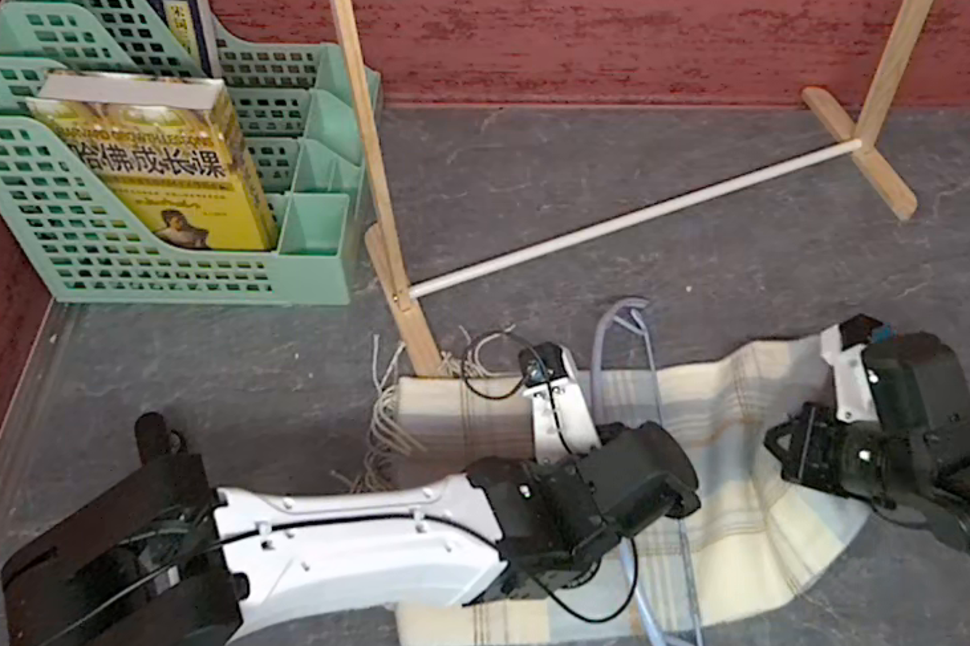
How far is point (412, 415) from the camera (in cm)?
93.5
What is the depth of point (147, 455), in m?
0.872
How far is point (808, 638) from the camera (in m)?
0.833
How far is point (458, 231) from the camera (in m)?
1.113
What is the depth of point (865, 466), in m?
0.727
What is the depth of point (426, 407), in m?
0.932
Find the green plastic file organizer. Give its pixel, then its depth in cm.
(138, 153), 90.1 cm
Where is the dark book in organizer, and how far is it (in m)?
(186, 4), 1.103 m
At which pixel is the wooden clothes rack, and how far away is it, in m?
(863, 131), 1.162 m
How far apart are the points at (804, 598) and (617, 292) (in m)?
0.362
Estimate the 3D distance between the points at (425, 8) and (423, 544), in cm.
75.2
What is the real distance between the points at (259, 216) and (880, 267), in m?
0.685
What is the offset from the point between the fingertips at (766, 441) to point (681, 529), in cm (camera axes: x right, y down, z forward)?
-7.4, 8.4, 1.3
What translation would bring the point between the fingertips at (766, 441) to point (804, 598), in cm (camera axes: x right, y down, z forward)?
2.7, 13.0, -2.9
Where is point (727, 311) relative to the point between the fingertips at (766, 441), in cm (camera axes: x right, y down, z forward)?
0.1, -9.5, 18.6
